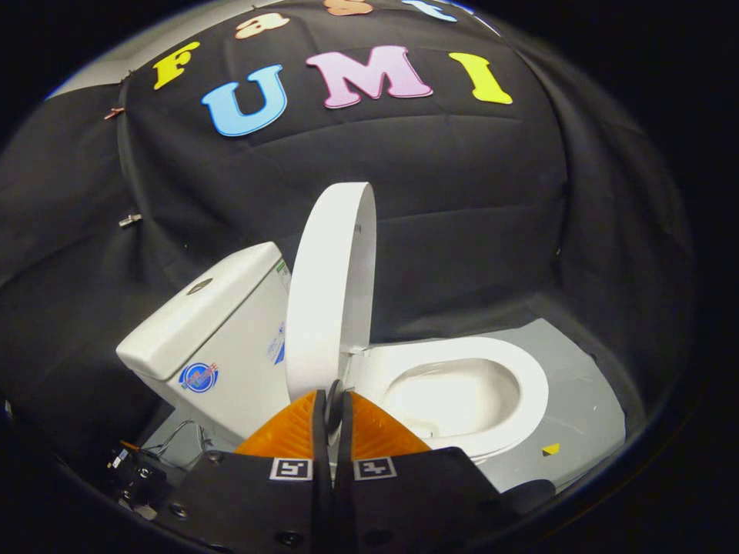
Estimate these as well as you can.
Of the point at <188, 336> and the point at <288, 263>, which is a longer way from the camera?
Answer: point at <288, 263>
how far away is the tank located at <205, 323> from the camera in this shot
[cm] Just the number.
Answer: 25.4
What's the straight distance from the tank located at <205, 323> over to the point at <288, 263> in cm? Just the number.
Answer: 70.4
